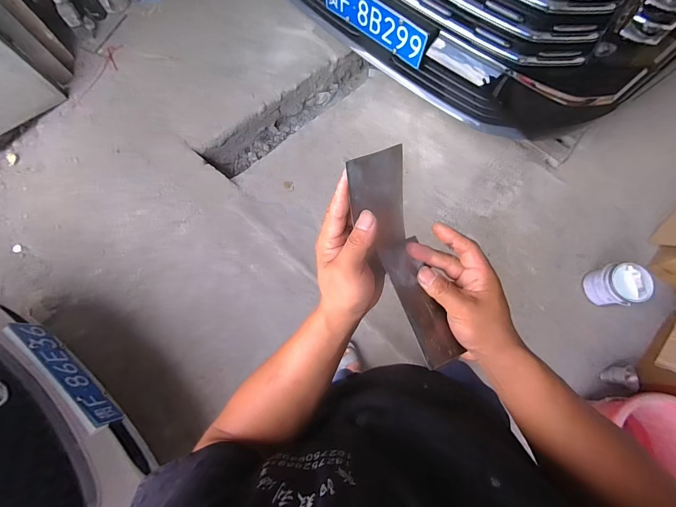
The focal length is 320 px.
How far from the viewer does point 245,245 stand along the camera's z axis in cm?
146.5

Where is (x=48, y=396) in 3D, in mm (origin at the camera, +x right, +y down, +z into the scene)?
(-781, 386, 856)

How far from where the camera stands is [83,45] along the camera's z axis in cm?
167.8

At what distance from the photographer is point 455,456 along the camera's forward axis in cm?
26.2

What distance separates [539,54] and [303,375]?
45.11 inches

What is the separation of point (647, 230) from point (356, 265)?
1900 mm

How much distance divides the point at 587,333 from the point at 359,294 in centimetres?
147.9

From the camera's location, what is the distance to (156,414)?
129.4 centimetres

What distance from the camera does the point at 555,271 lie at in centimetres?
142.3

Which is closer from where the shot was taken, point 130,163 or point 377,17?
point 377,17

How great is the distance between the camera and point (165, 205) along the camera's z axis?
4.838 ft

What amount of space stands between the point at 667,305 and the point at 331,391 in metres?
1.718

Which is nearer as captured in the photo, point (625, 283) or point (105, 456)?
point (105, 456)

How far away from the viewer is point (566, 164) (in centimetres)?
162.8

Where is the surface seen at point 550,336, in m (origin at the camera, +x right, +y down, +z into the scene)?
(0.867, 0.337, 1.295)

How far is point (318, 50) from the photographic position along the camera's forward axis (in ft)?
5.819

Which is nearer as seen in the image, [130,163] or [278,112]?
[130,163]

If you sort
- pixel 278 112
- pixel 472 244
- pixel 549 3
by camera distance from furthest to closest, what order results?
pixel 278 112 > pixel 549 3 > pixel 472 244

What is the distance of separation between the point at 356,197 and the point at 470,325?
6.50 inches

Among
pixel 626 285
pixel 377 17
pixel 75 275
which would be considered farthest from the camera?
pixel 75 275

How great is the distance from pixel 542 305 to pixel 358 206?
4.584ft

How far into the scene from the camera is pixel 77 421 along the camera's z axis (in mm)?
871

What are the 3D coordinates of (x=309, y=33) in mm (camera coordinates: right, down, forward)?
(-161, -1243, 1794)
